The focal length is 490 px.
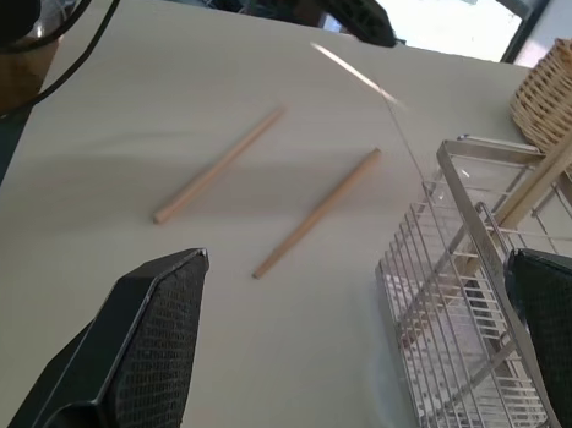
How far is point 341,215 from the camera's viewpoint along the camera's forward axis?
43.9cm

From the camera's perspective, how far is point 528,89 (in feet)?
2.000

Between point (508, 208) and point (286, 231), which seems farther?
point (286, 231)

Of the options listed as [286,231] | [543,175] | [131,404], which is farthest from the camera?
[286,231]

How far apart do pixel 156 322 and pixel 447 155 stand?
0.244m

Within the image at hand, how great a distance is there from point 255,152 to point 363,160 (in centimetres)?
11.5

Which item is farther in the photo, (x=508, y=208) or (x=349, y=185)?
(x=349, y=185)

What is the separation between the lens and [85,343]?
6.4 centimetres

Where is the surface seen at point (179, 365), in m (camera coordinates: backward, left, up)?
(-0.081, 0.018, -0.026)

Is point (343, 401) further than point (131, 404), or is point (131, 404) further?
point (343, 401)

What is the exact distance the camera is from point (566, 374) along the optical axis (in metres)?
0.079

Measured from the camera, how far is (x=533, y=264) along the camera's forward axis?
0.092 m

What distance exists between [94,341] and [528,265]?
0.259ft

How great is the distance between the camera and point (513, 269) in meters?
0.099

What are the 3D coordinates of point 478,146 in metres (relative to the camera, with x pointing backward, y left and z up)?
(-0.286, -0.113, 0.040)

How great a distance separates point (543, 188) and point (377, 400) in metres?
0.169

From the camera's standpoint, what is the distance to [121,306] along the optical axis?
0.070 meters

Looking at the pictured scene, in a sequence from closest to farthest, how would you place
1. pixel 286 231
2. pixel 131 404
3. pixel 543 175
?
pixel 131 404, pixel 543 175, pixel 286 231

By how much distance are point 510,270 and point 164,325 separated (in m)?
0.072

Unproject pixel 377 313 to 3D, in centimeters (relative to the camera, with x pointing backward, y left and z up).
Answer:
(-36.9, -7.0, -7.7)

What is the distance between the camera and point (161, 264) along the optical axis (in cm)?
8.7

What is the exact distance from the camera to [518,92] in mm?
629

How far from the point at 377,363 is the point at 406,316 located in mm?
39
